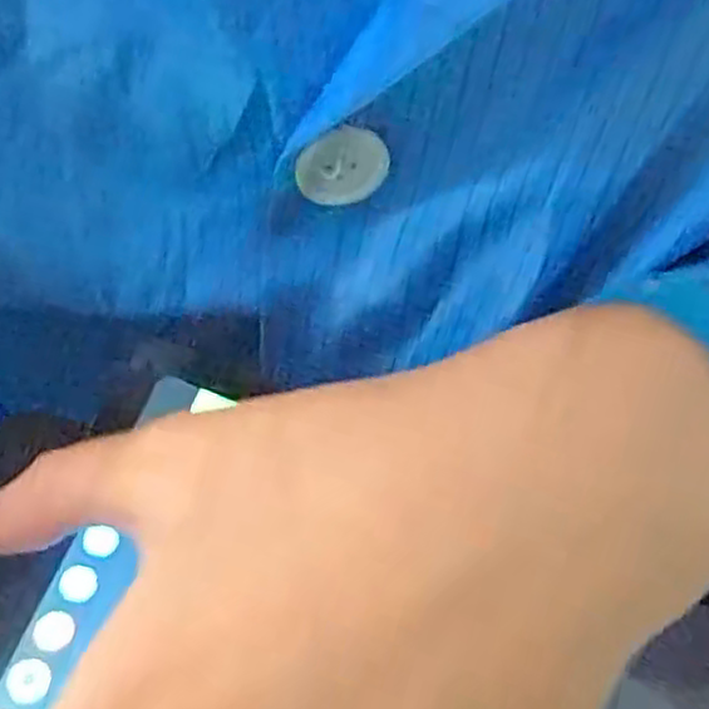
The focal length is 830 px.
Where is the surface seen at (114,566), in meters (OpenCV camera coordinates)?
(-0.052, 0.044, 0.168)

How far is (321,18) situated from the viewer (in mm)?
152

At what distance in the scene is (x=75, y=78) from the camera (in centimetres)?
17.6

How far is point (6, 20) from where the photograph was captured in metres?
0.17

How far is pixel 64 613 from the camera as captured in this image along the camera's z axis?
160 millimetres

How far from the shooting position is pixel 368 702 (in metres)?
0.11

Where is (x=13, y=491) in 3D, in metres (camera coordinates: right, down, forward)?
(-0.066, 0.026, 0.150)

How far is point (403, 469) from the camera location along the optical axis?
11.9 centimetres

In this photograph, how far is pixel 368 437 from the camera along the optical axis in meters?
0.12

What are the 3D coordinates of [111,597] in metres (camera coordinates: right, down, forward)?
(-0.051, 0.050, 0.165)

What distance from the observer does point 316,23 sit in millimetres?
153

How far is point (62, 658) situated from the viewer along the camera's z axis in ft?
0.51
